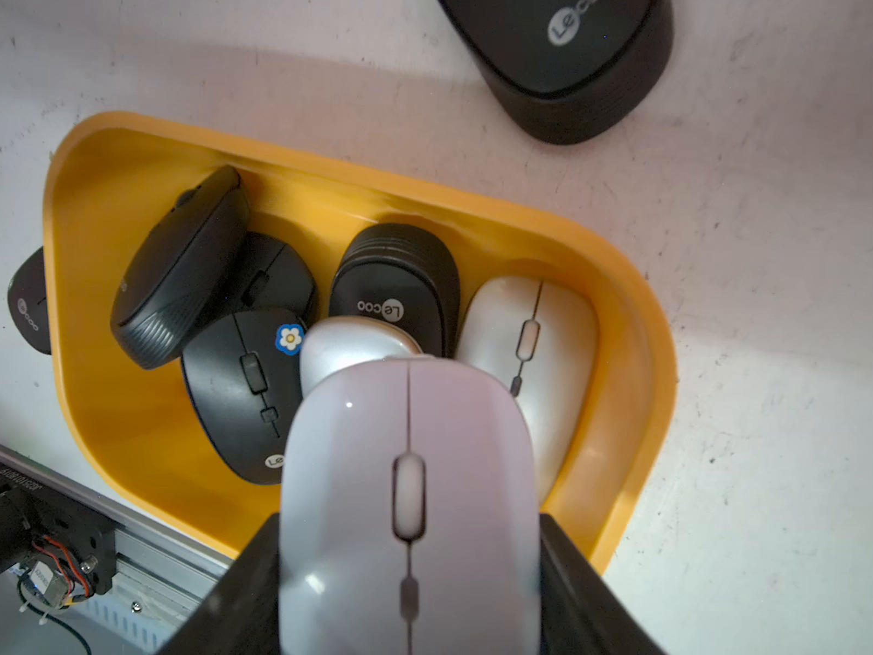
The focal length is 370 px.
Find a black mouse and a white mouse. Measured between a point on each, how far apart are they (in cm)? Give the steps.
Black mouse: pixel (240, 362), depth ≈ 16.4 cm
White mouse: pixel (411, 533), depth ≈ 7.9 cm
Offset in the image plane ≈ 8.2 cm
Depth offset = 16.4 − 7.9 = 8.5 cm
Straight-line distance = √(offset in the image plane² + depth offset²) = √(8.2² + 8.5²) = 11.8 cm
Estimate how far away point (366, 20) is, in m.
0.17
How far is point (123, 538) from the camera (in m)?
0.29
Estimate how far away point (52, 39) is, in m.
0.21
